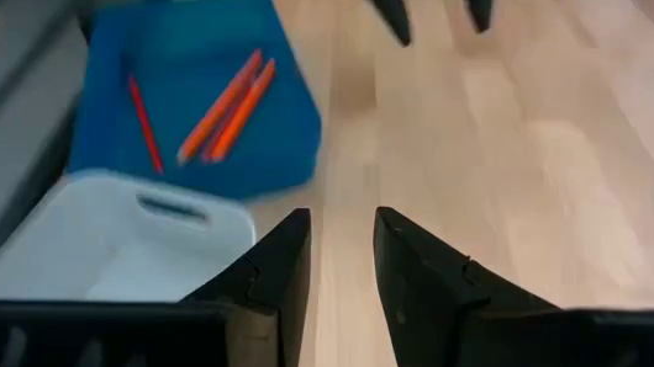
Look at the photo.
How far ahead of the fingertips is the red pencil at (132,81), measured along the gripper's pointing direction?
approximately 34.4 cm

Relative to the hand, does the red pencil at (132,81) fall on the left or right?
left

